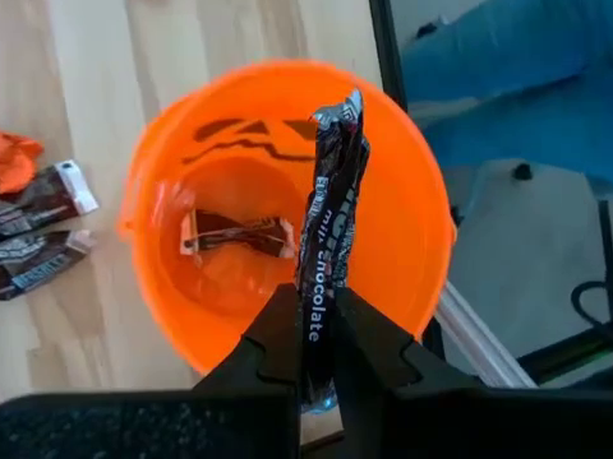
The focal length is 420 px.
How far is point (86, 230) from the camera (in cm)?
24.8
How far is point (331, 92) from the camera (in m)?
0.194
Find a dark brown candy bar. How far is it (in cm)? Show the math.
Position in the image: (23, 262)
Opposite edges: (10, 240), (31, 289)
Size in the image = sqrt((31 - 10)^2 + (289 - 240)^2) = 53 px
Physical size: about 3.0 cm
Depth = focal length * physical size / size in the image = 420 * 3.0 / 53 = 23.8 cm
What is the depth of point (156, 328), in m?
0.263
